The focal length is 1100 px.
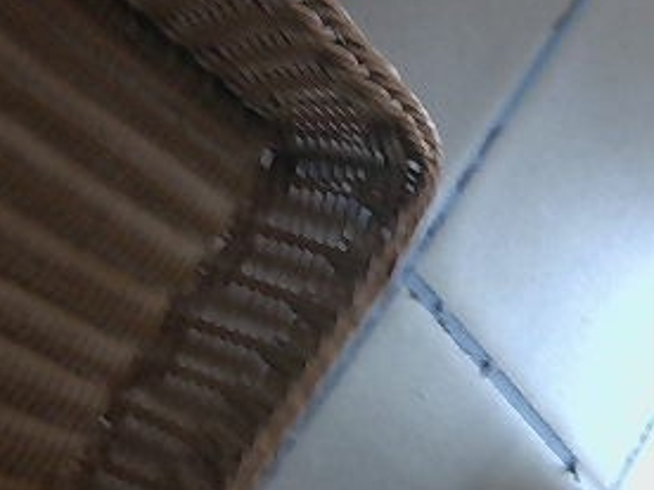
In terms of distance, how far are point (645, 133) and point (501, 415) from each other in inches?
8.01

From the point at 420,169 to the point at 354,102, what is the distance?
1.56 inches

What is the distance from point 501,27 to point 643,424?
390mm

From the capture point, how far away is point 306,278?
17.79 inches

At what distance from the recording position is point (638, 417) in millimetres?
808

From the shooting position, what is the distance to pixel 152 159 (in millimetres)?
424

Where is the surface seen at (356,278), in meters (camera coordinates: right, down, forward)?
(0.012, 0.013, 0.447)

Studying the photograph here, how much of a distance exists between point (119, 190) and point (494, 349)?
0.290 metres

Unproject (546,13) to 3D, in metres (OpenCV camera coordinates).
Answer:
(0.116, -0.123, 0.581)

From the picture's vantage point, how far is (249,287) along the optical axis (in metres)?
0.454

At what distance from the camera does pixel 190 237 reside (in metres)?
0.446

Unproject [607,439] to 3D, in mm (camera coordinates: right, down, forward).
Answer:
(205, 142, 783)

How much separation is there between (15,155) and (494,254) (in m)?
0.300

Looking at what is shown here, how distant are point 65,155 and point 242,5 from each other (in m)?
0.080

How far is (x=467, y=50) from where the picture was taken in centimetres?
54.6

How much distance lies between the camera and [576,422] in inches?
29.20

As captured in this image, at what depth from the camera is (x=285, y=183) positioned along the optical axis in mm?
465

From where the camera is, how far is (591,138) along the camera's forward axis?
0.648m
